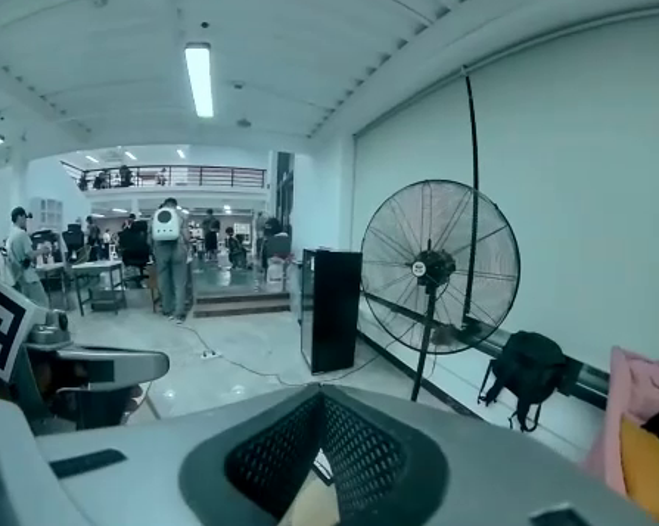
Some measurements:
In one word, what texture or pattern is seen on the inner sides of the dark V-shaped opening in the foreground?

Mesh

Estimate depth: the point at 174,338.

about 7.2 feet

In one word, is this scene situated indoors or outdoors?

Indoors

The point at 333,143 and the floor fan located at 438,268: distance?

about 9.6 feet

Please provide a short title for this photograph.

Busy indoor workspace

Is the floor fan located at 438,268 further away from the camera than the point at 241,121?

no

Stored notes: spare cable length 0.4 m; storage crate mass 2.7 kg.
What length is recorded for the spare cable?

The recorded length of the spare cable is 0.4 m.

